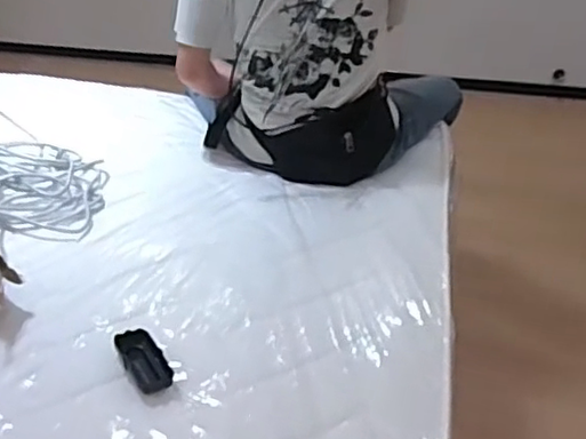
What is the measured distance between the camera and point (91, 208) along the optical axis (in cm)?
128.4

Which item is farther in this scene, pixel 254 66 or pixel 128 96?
pixel 128 96

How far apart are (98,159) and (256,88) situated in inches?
13.69

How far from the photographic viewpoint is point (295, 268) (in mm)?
1160

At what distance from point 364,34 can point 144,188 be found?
0.496 m

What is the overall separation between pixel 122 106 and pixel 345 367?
1.025 meters

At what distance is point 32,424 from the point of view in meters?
0.824

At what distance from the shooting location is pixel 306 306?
3.517ft

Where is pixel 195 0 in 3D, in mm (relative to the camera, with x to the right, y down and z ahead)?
(-191, -415, 1372)

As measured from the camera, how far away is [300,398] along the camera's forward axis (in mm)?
922

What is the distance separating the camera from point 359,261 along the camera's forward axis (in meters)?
1.180

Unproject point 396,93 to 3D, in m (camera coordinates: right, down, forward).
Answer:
(0.219, -0.278, 1.692)

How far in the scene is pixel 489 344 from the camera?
197.2 centimetres

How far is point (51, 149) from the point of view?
1.431 meters

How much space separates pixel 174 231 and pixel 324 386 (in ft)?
1.422

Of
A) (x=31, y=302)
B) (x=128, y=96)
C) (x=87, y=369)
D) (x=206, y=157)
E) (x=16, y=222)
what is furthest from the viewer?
(x=128, y=96)

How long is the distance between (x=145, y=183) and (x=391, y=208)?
470 millimetres

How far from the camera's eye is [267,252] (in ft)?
3.915

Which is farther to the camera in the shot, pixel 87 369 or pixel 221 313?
pixel 221 313

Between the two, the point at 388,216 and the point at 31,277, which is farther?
the point at 388,216

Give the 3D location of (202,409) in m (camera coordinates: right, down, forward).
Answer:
(-0.116, 0.245, 0.886)

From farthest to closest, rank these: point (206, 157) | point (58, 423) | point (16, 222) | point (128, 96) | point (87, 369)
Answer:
point (128, 96) > point (206, 157) > point (16, 222) > point (87, 369) > point (58, 423)

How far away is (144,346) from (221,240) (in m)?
0.320
